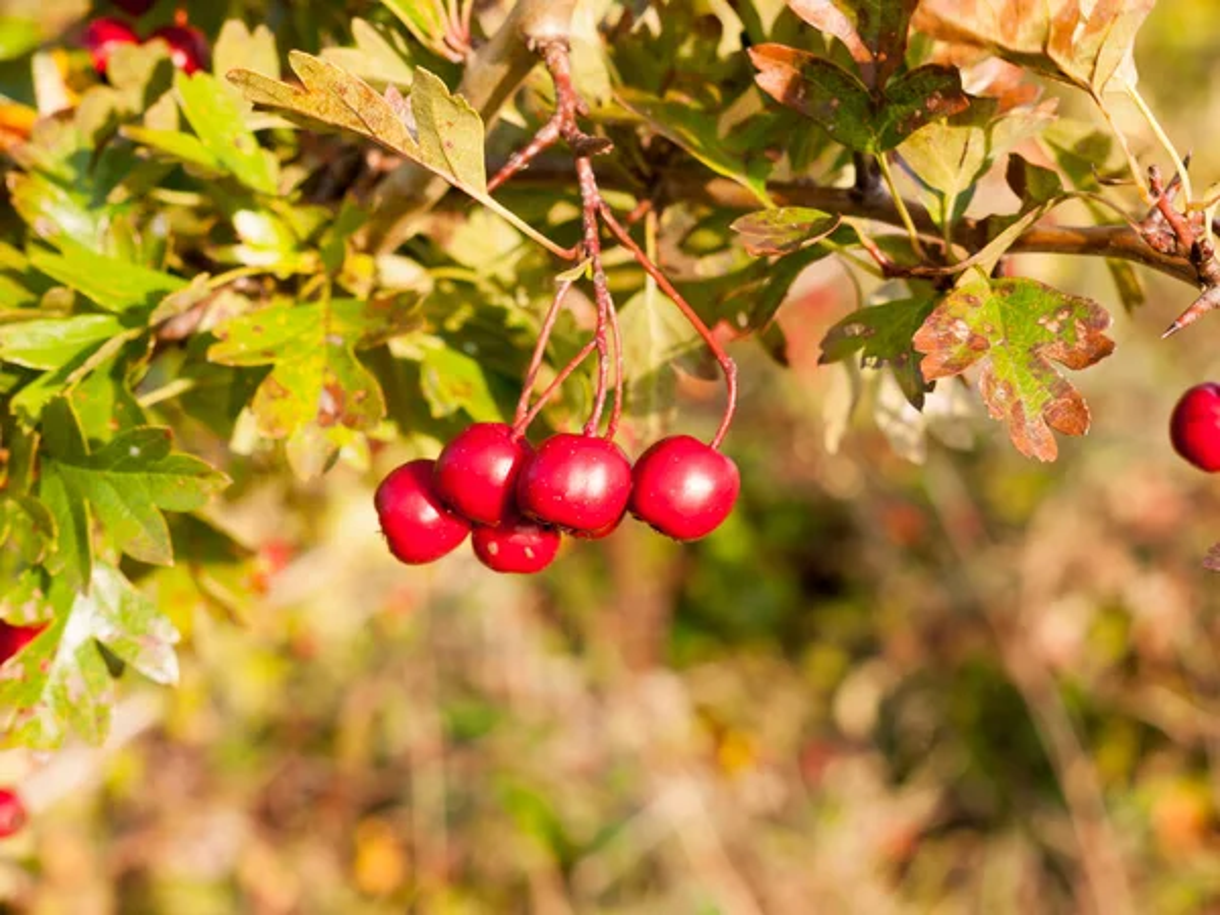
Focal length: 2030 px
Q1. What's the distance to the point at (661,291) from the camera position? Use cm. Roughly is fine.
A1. 22 cm

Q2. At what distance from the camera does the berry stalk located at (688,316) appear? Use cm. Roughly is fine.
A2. 18 cm

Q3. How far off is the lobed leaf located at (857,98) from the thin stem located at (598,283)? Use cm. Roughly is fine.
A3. 3 cm

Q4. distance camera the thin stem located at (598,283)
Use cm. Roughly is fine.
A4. 18 cm

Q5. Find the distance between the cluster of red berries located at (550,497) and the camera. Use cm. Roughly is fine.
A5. 18 cm

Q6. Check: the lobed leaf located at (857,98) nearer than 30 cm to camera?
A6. Yes

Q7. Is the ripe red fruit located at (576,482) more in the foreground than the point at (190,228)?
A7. Yes

